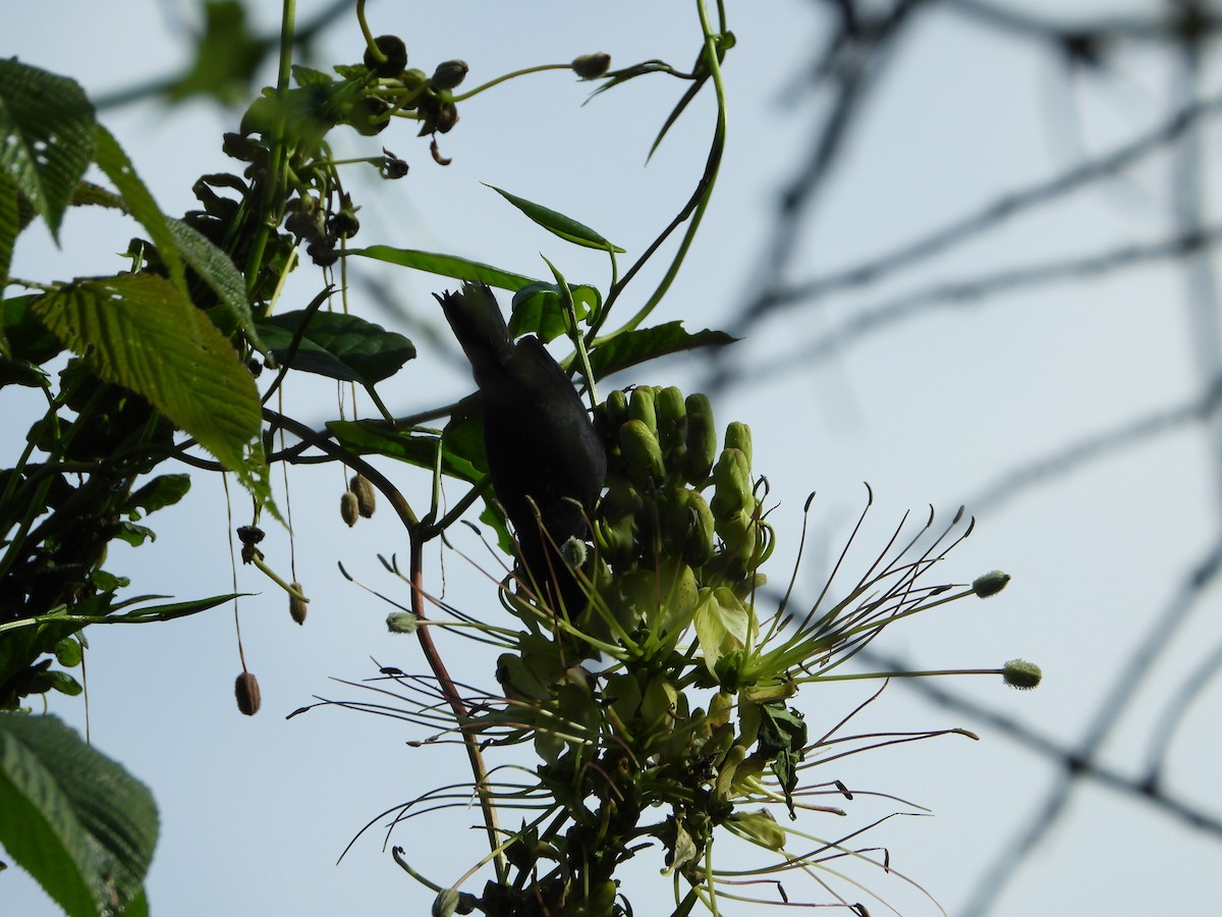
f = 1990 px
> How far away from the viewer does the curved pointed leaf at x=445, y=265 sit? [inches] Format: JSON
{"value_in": 29.9}
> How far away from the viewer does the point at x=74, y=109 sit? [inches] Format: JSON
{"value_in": 20.3}
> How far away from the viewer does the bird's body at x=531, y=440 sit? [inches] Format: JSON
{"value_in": 26.5}
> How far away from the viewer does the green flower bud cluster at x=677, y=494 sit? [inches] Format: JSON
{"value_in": 27.2}
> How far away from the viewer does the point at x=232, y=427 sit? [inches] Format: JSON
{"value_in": 23.3}
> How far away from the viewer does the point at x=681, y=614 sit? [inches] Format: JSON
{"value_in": 26.8}
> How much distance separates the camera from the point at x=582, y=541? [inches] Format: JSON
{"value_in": 26.9}
